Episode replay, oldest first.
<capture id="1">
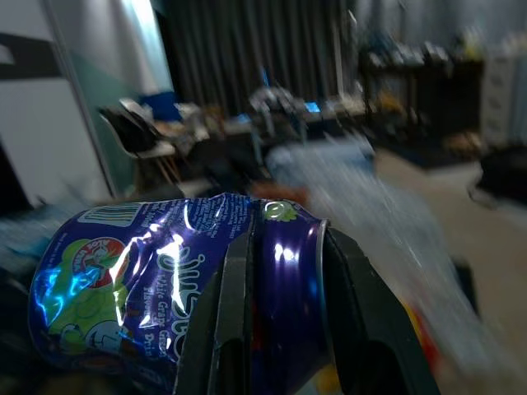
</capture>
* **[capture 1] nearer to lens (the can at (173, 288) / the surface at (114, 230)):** The can at (173, 288).
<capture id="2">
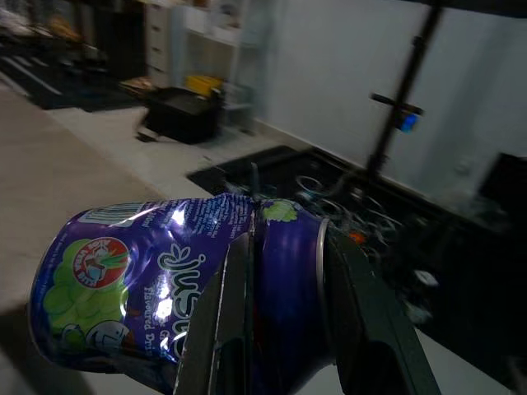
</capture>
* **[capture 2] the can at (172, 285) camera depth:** 10 centimetres.
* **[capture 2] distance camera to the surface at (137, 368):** 10 centimetres.
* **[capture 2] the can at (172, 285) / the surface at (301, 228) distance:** 4 centimetres.
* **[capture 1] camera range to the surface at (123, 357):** 10 centimetres.
